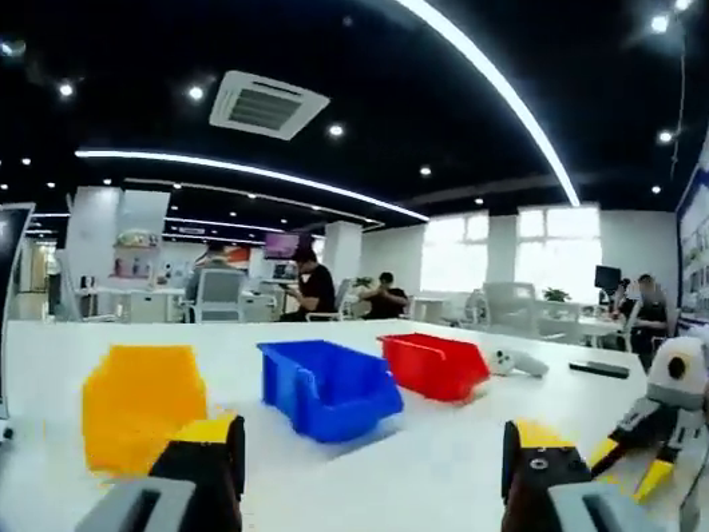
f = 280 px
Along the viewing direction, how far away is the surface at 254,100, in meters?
2.032m
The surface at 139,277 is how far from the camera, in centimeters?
286.4cm
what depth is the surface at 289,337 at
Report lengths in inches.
31.2in
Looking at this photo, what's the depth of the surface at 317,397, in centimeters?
24.1cm
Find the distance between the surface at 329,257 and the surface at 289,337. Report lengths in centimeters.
533.7cm
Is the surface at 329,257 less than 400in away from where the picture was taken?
Yes
